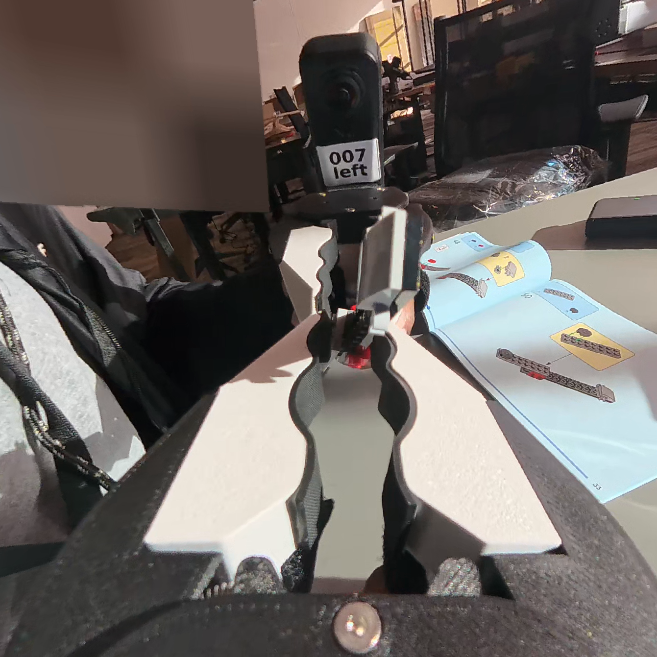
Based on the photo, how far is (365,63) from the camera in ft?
0.723

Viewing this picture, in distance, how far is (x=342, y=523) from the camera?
0.741ft

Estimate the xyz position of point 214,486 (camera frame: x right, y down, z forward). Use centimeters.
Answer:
(-2.0, 2.9, 7.2)

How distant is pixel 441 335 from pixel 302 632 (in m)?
0.308

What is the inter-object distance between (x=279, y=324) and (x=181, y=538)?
1.010 ft

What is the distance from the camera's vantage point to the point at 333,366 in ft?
1.188

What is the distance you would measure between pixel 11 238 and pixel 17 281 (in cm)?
3.3

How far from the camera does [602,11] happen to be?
2.943 feet

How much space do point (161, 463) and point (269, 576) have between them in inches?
1.30

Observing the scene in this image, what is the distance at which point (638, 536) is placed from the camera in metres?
0.167

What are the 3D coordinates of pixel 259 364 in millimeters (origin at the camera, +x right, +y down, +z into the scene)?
(-18, 10, 107)

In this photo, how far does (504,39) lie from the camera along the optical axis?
116.8cm

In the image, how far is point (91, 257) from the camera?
380 millimetres

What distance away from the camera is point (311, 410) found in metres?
0.107

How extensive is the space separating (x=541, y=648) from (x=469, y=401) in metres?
0.053

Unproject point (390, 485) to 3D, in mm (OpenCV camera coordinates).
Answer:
(39, 95, 227)

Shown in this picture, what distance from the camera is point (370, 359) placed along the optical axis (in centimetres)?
13.9
